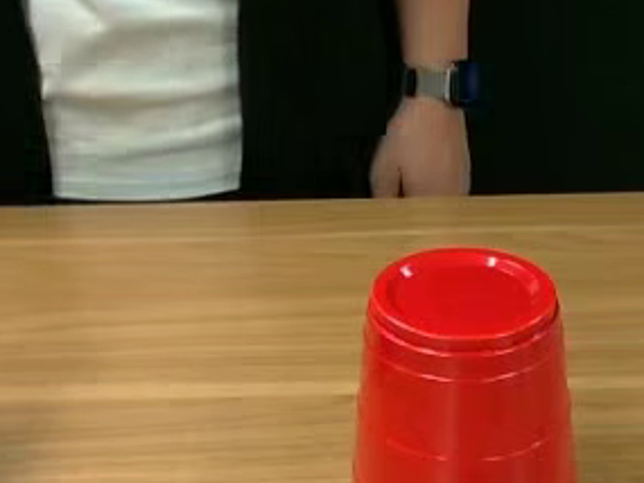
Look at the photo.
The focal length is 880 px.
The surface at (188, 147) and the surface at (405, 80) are 17.6 cm apart.
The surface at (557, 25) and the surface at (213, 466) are 65.2 cm apart.
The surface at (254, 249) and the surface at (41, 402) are 18.2 cm apart.
